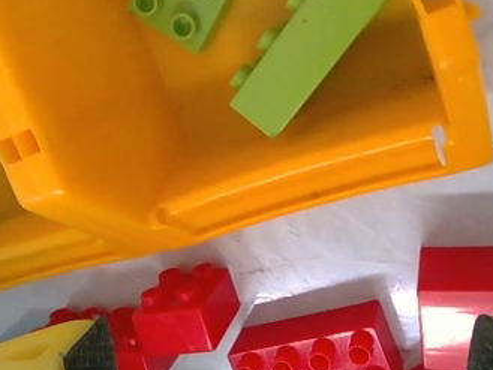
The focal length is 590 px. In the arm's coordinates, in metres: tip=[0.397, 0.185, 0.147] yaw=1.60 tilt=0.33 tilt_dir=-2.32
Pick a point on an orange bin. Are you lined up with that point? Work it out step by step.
Orange bin: pixel (303, 171)
Going straight down, the gripper lands at: (360, 174)
Gap right in the image ≈ -0.017 m
Gap up in the image ≈ 0.001 m
Image right, in the arm's axes = (cos(yaw), sin(yaw)) = (cos(1.60), sin(1.60)) = (-0.029, 1.000)
Image up, in the arm's axes = (-sin(yaw), cos(yaw)) = (-1.000, -0.029)
Move = gap right * image right + gap up * image up = -0.017 * (-0.029, 1.000) + 0.001 * (-1.000, -0.029) = (-0.001, -0.017) m
New position = tip + move = (0.397, 0.185) + (-0.001, -0.017) = (0.396, 0.168) m
Distance to move = sqrt((-0.001)^2 + (-0.017)^2) = 0.017 m
Lined up (within 0.02 m)? 0.017 < 0.02, so yes
